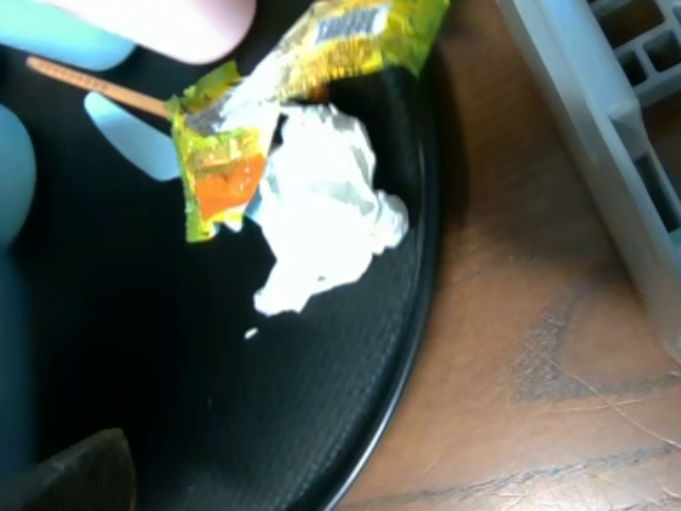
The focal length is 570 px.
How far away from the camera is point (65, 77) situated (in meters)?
0.339

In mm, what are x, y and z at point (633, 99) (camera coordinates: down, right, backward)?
(-32, 60, -109)

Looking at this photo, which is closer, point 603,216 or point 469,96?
point 603,216

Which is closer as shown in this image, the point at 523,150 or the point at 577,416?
the point at 577,416

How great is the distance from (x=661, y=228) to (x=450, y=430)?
0.434ft

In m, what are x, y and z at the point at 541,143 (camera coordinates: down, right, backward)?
(-0.044, 0.078, -0.211)

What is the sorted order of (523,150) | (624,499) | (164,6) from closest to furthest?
(624,499) → (523,150) → (164,6)

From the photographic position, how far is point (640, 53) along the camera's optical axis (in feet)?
0.602

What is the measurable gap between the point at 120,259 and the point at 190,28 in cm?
12.2

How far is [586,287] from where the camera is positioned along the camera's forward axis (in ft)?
0.644

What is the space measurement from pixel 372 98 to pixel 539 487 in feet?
0.543

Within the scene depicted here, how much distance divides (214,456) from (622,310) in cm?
18.7

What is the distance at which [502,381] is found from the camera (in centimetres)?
20.7

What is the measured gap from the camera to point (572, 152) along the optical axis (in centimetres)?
20.3

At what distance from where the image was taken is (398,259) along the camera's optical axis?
0.223m

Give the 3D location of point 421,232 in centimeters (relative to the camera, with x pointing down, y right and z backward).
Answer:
(-0.9, 3.1, -21.0)

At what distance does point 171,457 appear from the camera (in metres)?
0.274

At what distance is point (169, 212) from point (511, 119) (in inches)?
6.81

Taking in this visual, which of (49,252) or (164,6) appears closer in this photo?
(164,6)

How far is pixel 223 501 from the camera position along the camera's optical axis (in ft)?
0.840

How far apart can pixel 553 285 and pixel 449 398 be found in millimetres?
60

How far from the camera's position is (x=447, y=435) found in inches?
8.48

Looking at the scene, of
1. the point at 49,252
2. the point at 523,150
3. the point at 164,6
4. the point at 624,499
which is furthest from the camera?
the point at 49,252
